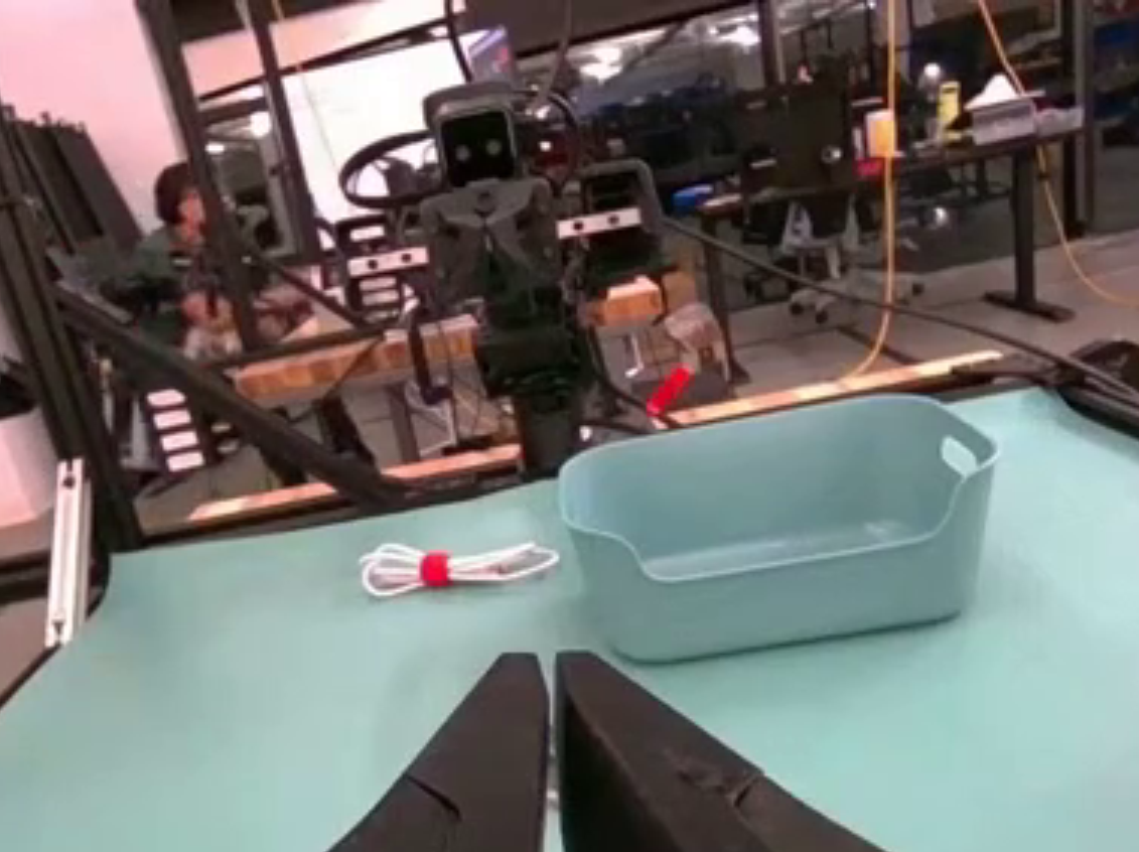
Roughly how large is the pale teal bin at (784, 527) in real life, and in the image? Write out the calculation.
Real span ≈ 18.8 cm
Edges: (568, 559), (989, 495)
Span in pixels = √((989 − 568)² + (559 − 495)²) = 426 px
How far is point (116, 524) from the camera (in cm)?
77.1
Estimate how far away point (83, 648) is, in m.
0.638
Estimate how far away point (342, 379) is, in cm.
174.0
